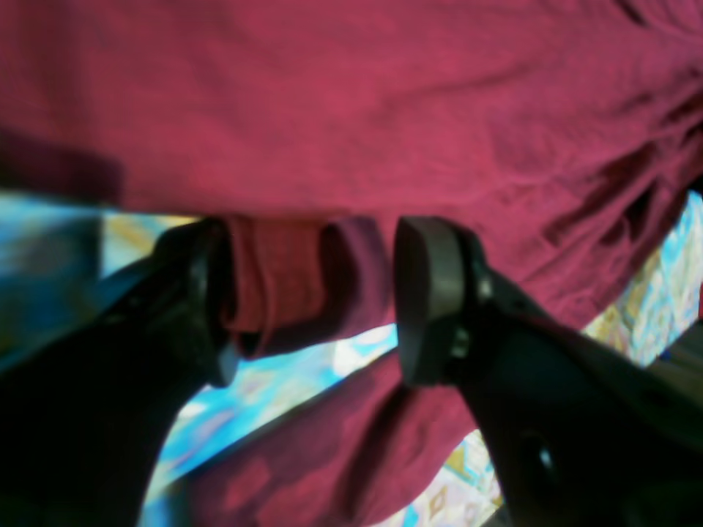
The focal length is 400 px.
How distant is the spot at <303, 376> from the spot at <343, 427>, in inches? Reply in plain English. Between the spot at <343, 427> and the spot at <303, 376>, the distance is 1.2 in.
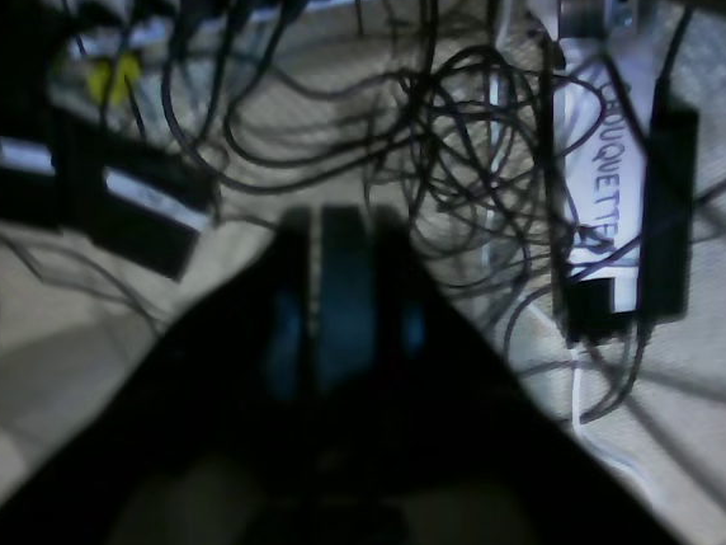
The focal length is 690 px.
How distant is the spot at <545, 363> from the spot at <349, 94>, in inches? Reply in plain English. Between the spot at <349, 94> and the spot at <545, 363>, the distance is 13.3 in.
